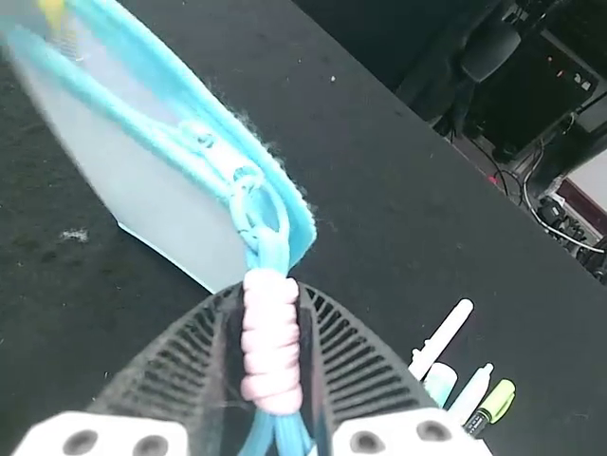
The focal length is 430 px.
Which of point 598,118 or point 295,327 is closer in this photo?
point 295,327

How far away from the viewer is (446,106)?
0.829 metres

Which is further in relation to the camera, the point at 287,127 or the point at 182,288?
the point at 287,127

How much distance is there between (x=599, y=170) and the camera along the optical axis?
143.0cm

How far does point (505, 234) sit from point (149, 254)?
1.084 feet

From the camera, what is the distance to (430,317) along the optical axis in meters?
0.358

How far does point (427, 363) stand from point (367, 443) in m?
0.282

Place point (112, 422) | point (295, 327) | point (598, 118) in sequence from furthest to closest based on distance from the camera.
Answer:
point (598, 118)
point (295, 327)
point (112, 422)

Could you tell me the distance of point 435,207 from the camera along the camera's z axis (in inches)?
16.25

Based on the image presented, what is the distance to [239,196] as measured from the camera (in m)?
0.141

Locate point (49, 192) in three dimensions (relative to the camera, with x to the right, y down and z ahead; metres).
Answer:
(-0.179, -0.023, 0.311)

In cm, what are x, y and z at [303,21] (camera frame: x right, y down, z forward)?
(0.7, -22.7, 48.3)

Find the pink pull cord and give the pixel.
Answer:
(270, 347)

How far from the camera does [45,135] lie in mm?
331

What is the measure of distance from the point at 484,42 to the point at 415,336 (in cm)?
59.6

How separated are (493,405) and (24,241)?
362 mm

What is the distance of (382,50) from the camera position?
28.73 inches

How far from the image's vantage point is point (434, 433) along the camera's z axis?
3.07 inches
